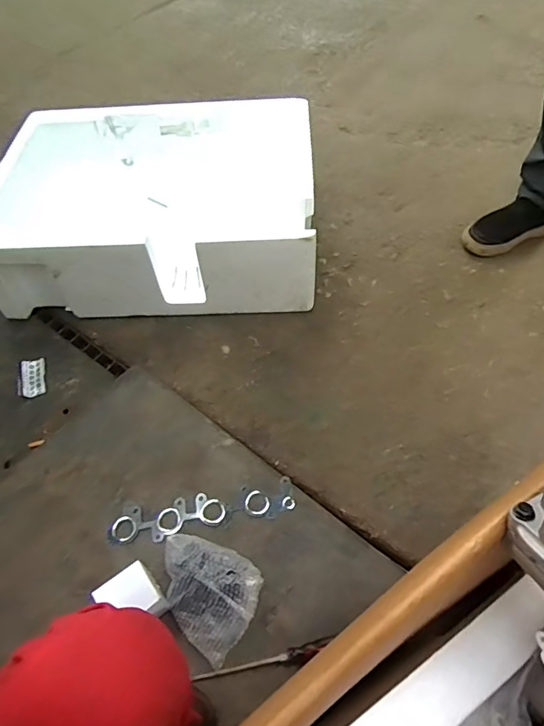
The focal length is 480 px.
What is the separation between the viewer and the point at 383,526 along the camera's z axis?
0.798m

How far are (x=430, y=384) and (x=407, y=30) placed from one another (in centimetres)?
166.1

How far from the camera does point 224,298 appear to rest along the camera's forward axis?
103.7 centimetres

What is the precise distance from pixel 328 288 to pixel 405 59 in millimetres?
1232

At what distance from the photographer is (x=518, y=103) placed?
4.921ft

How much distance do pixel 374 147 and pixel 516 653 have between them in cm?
139.9

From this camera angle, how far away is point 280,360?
1017 millimetres

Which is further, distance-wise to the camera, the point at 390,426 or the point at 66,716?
the point at 390,426

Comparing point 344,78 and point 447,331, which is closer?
point 447,331

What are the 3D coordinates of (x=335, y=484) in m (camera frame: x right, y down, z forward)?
(0.113, 0.218, 0.852)

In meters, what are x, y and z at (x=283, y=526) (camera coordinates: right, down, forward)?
(0.019, 0.270, 0.786)

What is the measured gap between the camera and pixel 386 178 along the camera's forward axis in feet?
4.605

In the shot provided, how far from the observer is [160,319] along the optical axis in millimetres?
1119

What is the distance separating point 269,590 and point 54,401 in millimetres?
578

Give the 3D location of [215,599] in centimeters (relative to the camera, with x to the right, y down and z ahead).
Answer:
(-8.0, 33.4, 67.4)

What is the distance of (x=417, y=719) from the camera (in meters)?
0.452

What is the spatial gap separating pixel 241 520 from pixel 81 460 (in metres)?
0.321

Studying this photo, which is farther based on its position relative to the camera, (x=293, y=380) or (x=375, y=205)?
(x=375, y=205)

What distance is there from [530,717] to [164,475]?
614mm

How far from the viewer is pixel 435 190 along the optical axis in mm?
1337

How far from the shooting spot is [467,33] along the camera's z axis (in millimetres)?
1850

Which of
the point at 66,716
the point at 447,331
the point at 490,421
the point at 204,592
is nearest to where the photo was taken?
the point at 66,716

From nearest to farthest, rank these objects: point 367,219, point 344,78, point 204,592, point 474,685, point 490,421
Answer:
1. point 474,685
2. point 204,592
3. point 490,421
4. point 367,219
5. point 344,78
